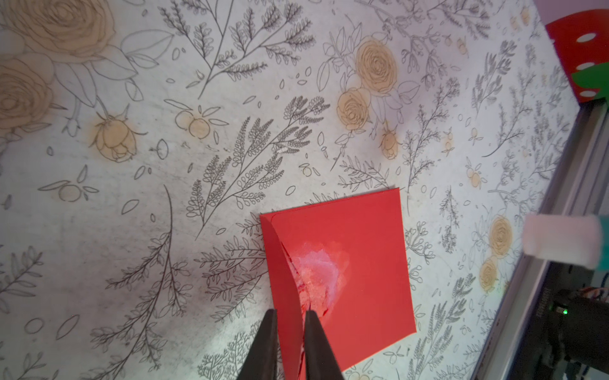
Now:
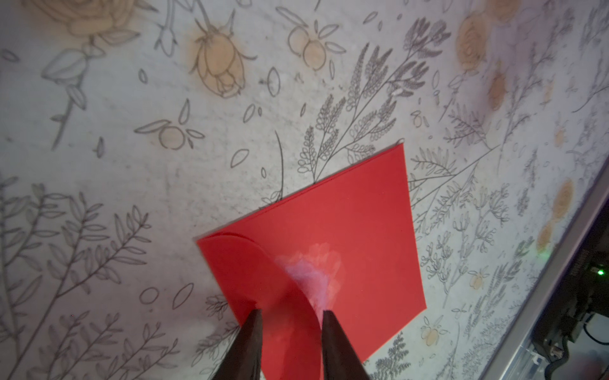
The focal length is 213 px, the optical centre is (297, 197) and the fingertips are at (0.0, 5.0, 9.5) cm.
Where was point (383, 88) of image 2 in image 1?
[267, 148]
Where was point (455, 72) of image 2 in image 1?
[340, 132]
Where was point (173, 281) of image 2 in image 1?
[59, 313]
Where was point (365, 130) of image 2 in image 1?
[253, 181]
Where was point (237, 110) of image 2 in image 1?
[129, 170]
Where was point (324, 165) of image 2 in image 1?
[213, 210]
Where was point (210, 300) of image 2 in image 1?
[95, 332]
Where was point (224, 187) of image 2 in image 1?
[115, 230]
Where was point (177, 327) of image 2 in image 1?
[59, 358]
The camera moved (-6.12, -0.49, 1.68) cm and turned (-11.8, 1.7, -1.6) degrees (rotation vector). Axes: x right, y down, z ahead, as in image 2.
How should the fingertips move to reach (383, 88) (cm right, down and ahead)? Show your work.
Match in image 1: (267, 148)
Lens distortion: small
Without the rotation = (267, 148) rotated by (11.8, -1.7, 1.6) degrees = (260, 97)
Shift in x = 260 − 383 = -123 px
Pixels from centre = 260 − 297 = -37 px
Depth = (focal length × move right − pixels from centre × move ahead) ÷ shift = (213 × (-6.12) − (-37) × 1.68) ÷ (-123) = (-1303.56 − (-62.16)) ÷ (-123) = -1241.4 ÷ (-123) = 10.1 cm
Right of the camera ≈ 4.1 cm
Down from the camera ≈ -4.9 cm
From the fingertips = (right, down, depth) − fingertips = (4.1, -4.9, 10.1) − (0.0, 5.0, 9.5) = (4.1, -9.9, 0.6) cm
Is that point where the fingertips would close? no
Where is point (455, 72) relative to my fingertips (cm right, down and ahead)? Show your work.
Match in image 1: (340, 132)
Lens distortion: small
Without the rotation = (340, 132) rotated by (11.8, -1.7, 1.6) degrees = (340, 82)
Shift in x = 340 − 455 = -115 px
Pixels from centre = 340 − 297 = 43 px
Depth = (focal length × move right − pixels from centre × move ahead) ÷ shift = (213 × (-6.12) − 43 × 1.68) ÷ (-115) = (-1303.56 − 72.24) ÷ (-115) = -1375.8 ÷ (-115) = 12.0 cm
Right of the camera ≈ 9.0 cm
Down from the camera ≈ -6.7 cm
From the fingertips = (right, down, depth) − fingertips = (9.0, -6.7, 12.0) − (0.0, 5.0, 9.5) = (9.0, -11.7, 2.5) cm
Is that point where the fingertips would close? no
